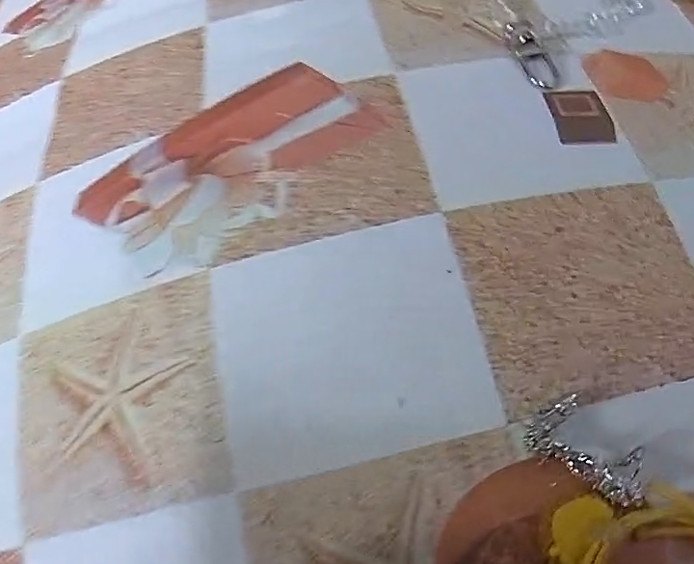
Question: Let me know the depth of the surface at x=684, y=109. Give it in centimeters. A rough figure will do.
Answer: Its depth is about 18 cm.

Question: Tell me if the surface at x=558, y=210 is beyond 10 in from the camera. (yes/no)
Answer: No.

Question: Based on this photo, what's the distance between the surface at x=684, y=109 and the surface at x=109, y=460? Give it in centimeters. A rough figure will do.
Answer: approx 21 cm

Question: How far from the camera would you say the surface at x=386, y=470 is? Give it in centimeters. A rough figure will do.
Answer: The surface at x=386, y=470 sits about 13 cm away.

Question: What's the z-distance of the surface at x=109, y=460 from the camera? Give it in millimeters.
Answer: Looks like 142 mm.

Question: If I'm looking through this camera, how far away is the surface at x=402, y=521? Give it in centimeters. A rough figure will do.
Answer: About 12 cm.

